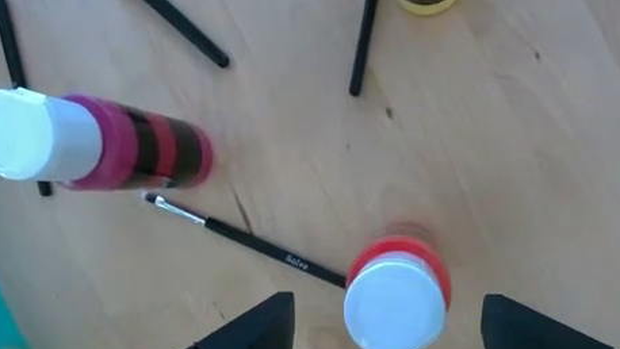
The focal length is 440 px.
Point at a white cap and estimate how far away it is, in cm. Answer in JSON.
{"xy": [37, 134], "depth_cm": 12.6}
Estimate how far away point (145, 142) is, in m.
0.165
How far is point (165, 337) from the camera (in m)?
0.237
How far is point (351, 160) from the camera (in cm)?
21.2
